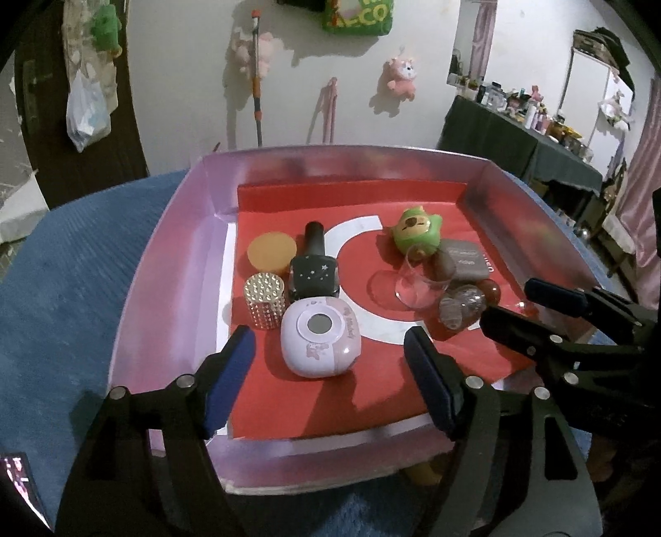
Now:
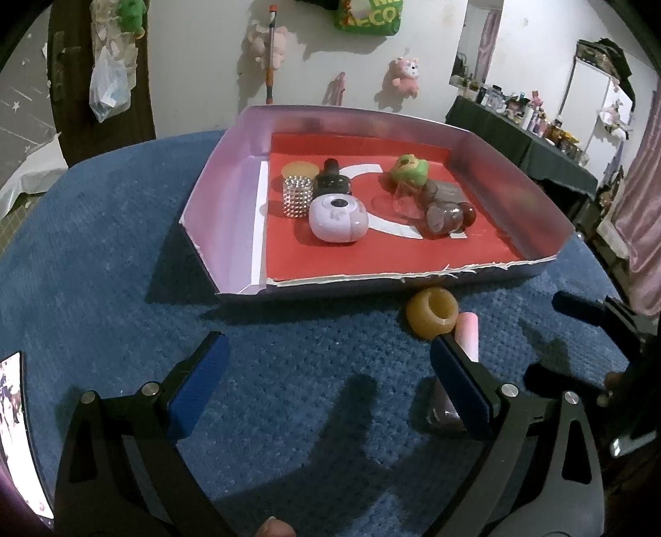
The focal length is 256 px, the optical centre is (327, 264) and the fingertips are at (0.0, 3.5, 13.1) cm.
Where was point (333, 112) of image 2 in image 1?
[318, 150]
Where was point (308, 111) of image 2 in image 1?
[285, 153]
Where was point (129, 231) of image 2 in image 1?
[85, 333]
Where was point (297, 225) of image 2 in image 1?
[268, 342]
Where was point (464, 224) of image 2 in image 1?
[486, 308]
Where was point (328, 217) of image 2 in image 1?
[303, 355]
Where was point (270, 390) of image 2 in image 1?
out of view
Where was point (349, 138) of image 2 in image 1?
[338, 184]
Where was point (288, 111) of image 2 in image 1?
[258, 155]
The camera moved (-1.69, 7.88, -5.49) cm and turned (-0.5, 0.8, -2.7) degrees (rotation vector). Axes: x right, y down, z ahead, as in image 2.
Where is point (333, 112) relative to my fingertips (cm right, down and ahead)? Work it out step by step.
Match in image 1: (318, 150)
Lens distortion: too large to triangulate
Estimated depth ≈ 26.7 cm
Right of the camera ≈ 0.7 cm
Down from the camera ≈ -18.2 cm
Offset = (right, down, depth) − fingertips = (0.7, -18.2, 26.7) − (0.0, 3.5, 13.1) = (0.7, -21.7, 13.6) cm
Between the fingers? no
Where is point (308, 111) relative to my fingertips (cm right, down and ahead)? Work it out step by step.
Match in image 1: (285, 153)
Lens distortion: too large to triangulate
Estimated depth ≈ 26.3 cm
Right of the camera ≈ -2.3 cm
Down from the camera ≈ -18.0 cm
Offset = (right, down, depth) − fingertips = (-2.3, -18.0, 26.3) − (0.0, 3.5, 13.1) = (-2.3, -21.5, 13.2) cm
Between the fingers? no
